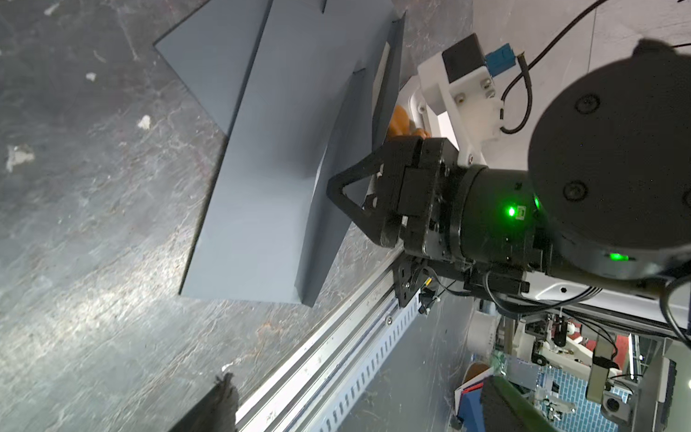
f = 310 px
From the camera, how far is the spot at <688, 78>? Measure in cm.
Around 7.8cm
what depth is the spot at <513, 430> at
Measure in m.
Around 0.074m
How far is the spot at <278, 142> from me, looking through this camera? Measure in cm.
Around 24.3cm
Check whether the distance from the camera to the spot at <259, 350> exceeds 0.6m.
No
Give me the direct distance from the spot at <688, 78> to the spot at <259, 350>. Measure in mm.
Around 271mm
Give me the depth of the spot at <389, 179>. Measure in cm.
Around 18.7cm
